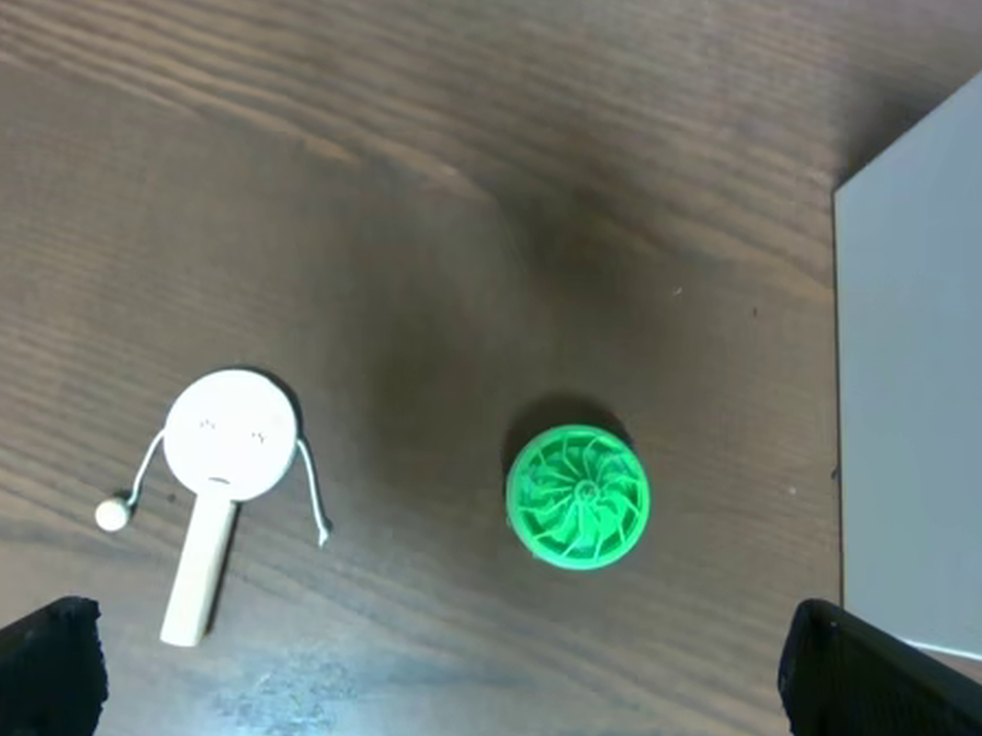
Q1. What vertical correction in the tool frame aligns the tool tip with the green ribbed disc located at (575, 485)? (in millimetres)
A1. It's 71 millimetres down.

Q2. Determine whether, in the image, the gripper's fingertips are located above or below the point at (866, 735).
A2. The gripper's fingertips appear above the point at (866, 735) in the image.

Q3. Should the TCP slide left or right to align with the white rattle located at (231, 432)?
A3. It's left for the white rattle located at (231, 432).

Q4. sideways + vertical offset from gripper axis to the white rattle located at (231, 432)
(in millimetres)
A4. The gripper should go 77 millimetres left and 63 millimetres down.

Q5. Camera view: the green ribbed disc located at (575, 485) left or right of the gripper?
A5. That's right.

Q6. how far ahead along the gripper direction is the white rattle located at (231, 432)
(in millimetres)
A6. Close to 166 millimetres.

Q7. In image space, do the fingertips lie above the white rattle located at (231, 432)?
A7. No.

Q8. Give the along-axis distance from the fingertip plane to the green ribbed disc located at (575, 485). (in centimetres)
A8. 14.2 centimetres.

